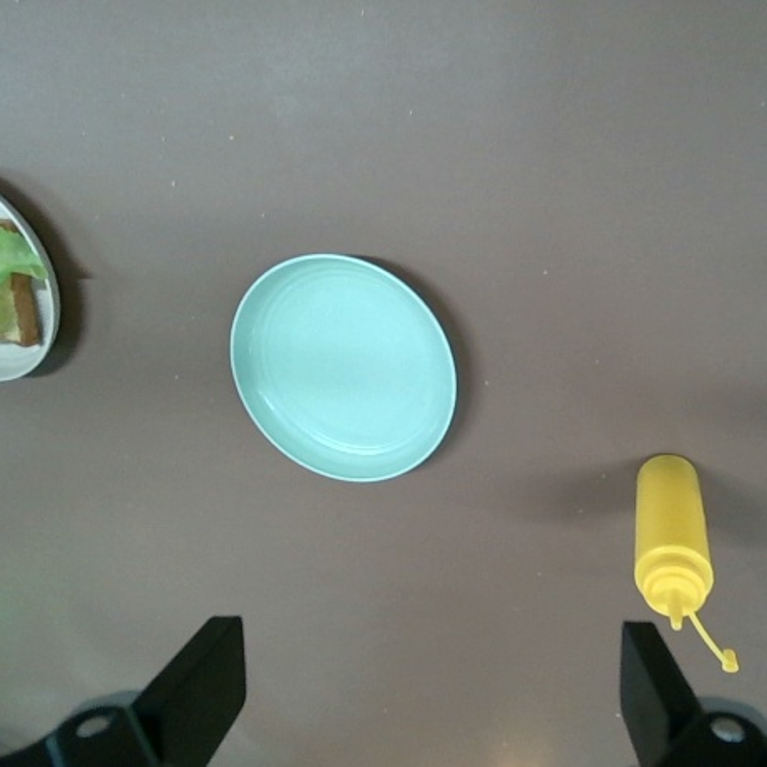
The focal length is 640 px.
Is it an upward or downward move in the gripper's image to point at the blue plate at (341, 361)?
up

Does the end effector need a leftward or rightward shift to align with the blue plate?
left

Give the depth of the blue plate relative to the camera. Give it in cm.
54.6

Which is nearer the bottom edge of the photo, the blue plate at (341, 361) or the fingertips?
the fingertips

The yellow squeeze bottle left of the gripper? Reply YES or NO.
NO

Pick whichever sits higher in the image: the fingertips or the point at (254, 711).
the fingertips

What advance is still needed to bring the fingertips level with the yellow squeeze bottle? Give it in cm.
20.2

